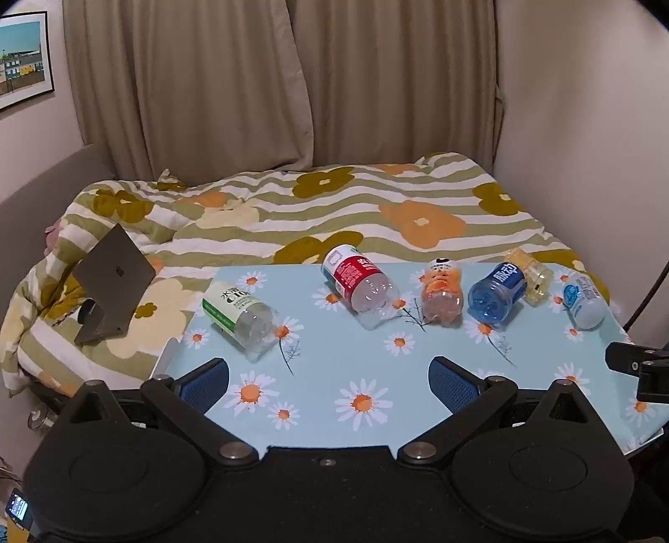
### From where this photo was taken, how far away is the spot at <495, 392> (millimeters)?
about 82 millimeters

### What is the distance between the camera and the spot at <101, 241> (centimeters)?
about 67.5 centimeters

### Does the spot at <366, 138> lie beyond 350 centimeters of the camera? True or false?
false

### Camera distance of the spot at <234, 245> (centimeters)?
about 94.6 centimeters

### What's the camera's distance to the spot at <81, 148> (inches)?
about 45.8 inches

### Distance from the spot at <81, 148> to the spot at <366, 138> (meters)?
about 1.555 meters

